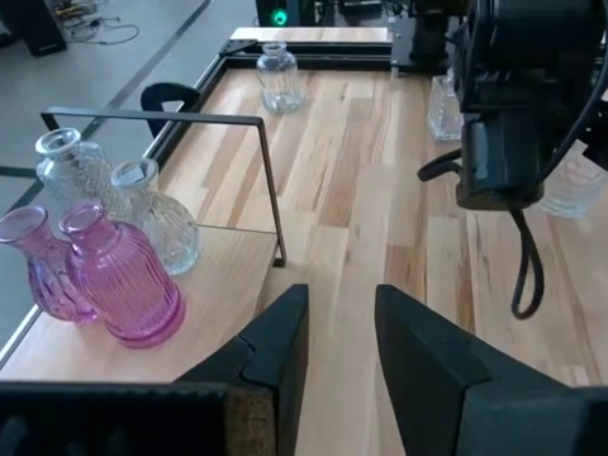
**Question:** Which has the larger distance to the camera, pixel (409, 165) or pixel (338, 103)?
**Answer:** Pixel (338, 103)

**Question:** Which has the larger distance to the camera, pixel (408, 427) or pixel (24, 36)?
**Answer:** Pixel (24, 36)

**Question:** Which has the larger distance to the camera, pixel (569, 48) or pixel (412, 37)?
**Answer:** Pixel (412, 37)

**Question:** is pixel (62, 369) further away than 60 centimeters from cam
(yes/no)
**Answer:** No

